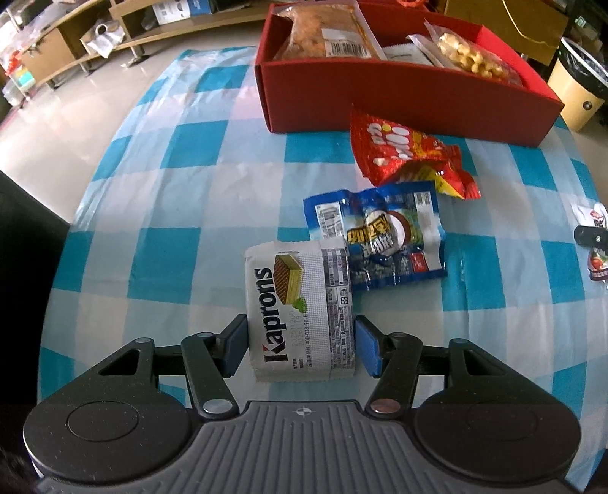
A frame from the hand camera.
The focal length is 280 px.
Q: Tell me the distance from the viewpoint to the table at (212, 197).
A: About 0.203 m from the camera.
Q: Tell me the distance from the viewpoint to the blue snack packet at (379, 235).
A: About 0.169 m from the camera.
Q: Tell me the distance from the viewpoint to the red box at (399, 98).
A: About 0.187 m from the camera.
Q: Tell me the distance from the viewpoint to the orange-brown snack bag at (323, 30).
A: About 0.183 m from the camera.
Q: Tell me the distance from the viewpoint to point (282, 214).
A: About 0.195 m from the camera.
Q: Tell me the distance from the viewpoint to point (439, 197).
A: About 0.195 m from the camera.
Q: For this photo, is point (521, 381) or point (107, 312) closer to the camera?
A: Looks like point (521, 381).
Q: If you stretched a string from the table at (212, 197) straight to the blue snack packet at (379, 235), how long would it be?
A: About 0.123 m.
